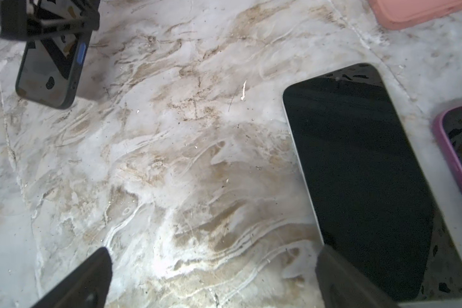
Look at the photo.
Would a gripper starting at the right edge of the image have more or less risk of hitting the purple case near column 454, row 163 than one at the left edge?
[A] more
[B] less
A
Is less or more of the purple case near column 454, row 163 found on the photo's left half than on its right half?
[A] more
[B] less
B
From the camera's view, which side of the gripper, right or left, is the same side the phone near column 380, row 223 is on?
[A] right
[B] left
A
